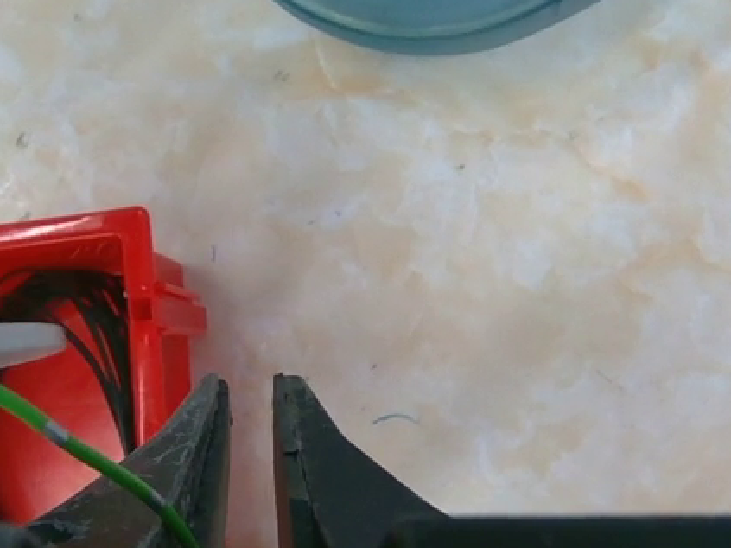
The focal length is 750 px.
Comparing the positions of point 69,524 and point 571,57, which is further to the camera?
point 571,57

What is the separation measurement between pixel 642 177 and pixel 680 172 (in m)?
0.015

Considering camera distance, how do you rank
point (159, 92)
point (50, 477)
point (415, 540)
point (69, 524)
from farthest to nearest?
point (159, 92)
point (50, 477)
point (69, 524)
point (415, 540)

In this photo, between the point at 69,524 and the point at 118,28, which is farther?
the point at 118,28

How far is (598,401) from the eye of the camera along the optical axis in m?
0.311

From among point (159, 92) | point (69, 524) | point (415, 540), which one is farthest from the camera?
point (159, 92)

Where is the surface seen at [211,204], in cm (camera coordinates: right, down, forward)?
(-6.8, -3.0, 32.3)

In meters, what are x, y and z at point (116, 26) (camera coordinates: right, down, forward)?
(-0.114, -0.114, 0.333)

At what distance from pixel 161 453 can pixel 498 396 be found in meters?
0.231

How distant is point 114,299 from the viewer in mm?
268

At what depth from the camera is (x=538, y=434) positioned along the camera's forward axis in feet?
1.018

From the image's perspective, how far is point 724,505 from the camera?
306mm

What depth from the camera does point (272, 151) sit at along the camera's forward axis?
0.325 metres

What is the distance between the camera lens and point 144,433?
0.235 metres

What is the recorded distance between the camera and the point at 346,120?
0.326 m

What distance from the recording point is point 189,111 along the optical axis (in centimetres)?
32.8

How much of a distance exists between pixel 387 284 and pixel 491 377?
57 mm

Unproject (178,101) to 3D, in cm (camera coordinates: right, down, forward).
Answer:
(-8.4, -7.7, 32.8)

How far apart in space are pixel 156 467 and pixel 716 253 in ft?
0.923

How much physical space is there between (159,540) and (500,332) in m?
0.257

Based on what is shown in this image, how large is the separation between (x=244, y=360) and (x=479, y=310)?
100 mm

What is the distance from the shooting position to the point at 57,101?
0.330m

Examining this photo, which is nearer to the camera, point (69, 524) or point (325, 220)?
point (69, 524)
